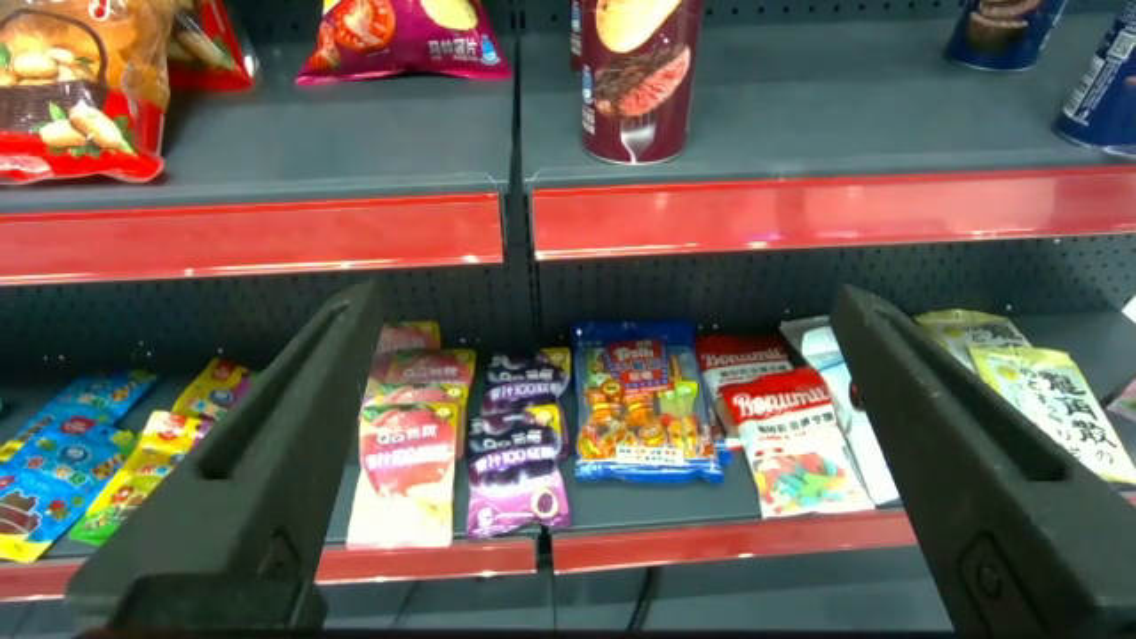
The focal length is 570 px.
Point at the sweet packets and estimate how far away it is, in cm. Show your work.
Pixel: (648, 400)
Endpoints: (578, 402), (706, 400)
Apparent size = sqrt((706 - 578)^2 + (402 - 400)^2) = 128 px
True size ≈ 15.5 cm
Depth = focal length * true size / apparent size = 570 * 15.5 / 128 = 69.0 cm
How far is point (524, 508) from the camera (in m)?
0.608
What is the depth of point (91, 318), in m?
0.723
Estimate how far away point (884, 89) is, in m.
0.418
